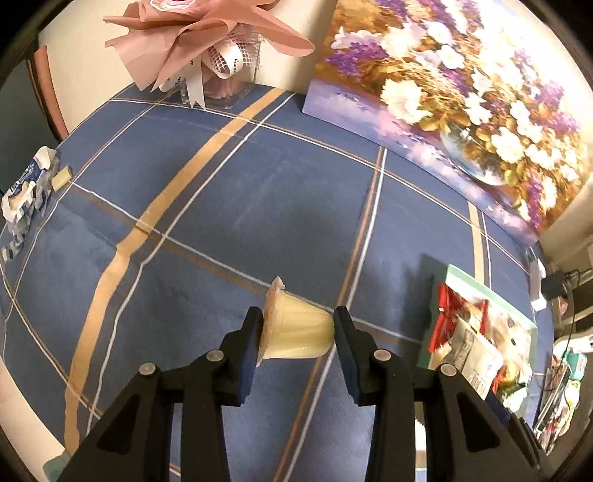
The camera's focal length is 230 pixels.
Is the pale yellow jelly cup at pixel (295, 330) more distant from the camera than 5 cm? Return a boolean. true
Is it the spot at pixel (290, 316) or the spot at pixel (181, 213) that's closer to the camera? the spot at pixel (290, 316)
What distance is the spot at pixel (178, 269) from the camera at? 20.3 cm
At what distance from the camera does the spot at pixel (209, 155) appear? 27.0 cm
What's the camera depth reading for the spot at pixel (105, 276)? 18.1 cm
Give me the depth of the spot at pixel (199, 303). 19.4 cm
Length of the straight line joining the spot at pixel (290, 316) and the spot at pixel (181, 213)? 19.2 cm
